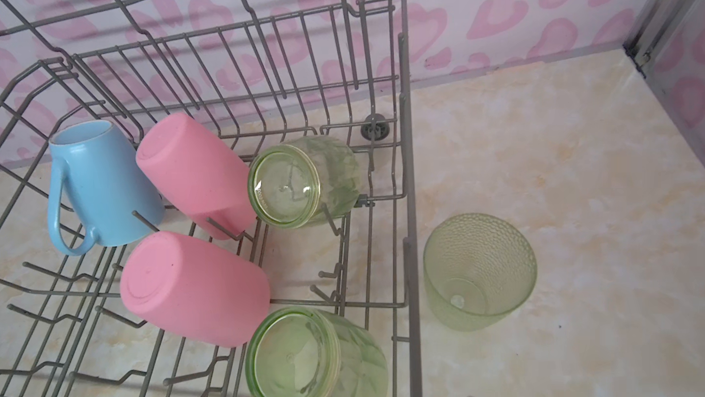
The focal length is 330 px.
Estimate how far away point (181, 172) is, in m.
0.276
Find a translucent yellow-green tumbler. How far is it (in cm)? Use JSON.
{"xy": [316, 370], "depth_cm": 19.3}
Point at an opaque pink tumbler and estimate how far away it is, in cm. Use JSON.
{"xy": [194, 176], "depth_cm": 28.0}
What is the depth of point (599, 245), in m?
0.322
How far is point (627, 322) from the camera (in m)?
0.289
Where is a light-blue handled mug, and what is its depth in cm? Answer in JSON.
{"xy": [102, 185], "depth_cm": 32.1}
